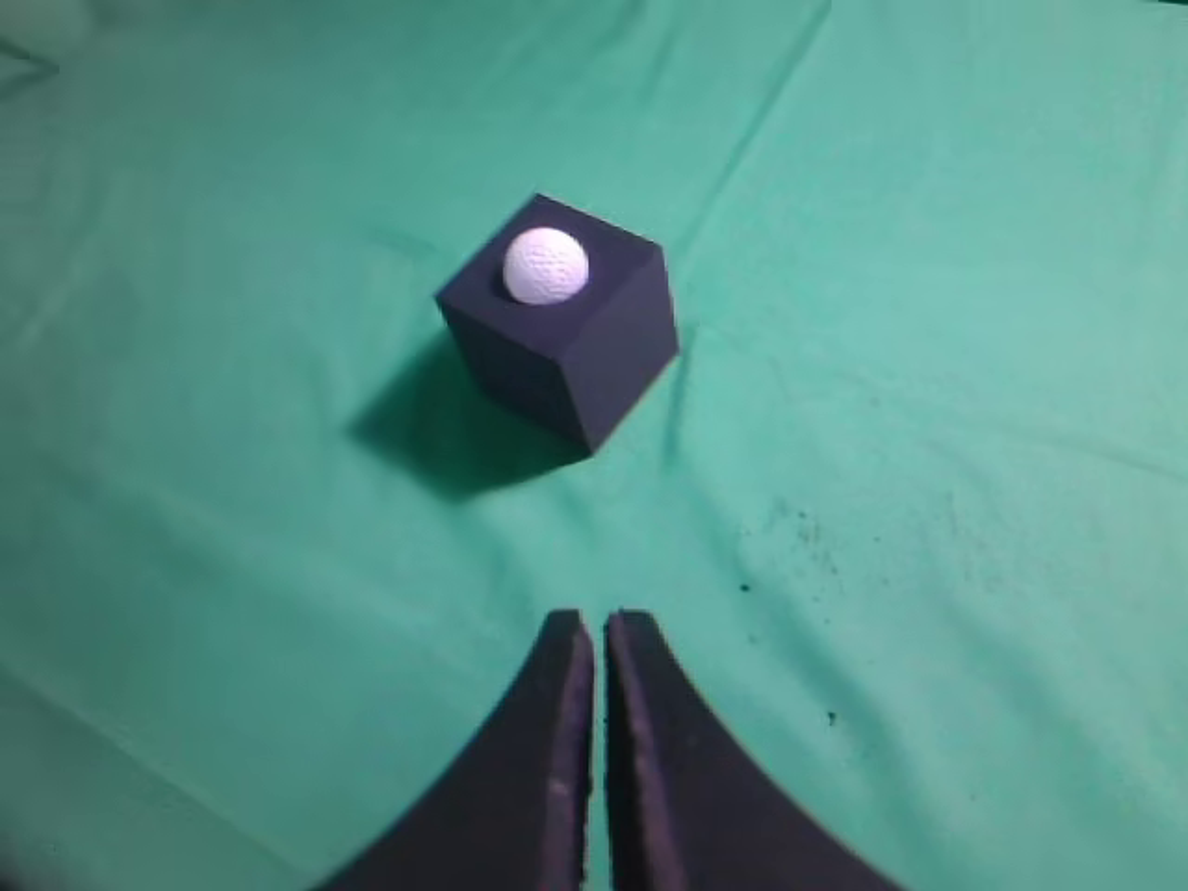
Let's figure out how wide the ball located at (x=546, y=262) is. Just about 4.0 centimetres.
